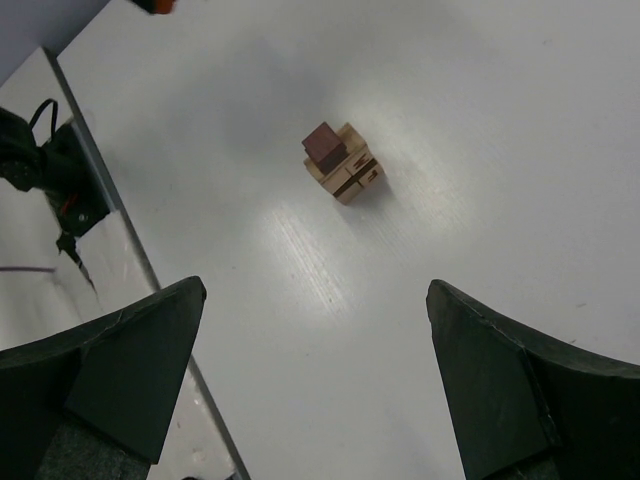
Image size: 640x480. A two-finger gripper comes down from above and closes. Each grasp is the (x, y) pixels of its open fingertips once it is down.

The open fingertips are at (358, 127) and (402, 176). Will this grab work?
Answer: No

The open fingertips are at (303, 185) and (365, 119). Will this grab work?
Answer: Yes

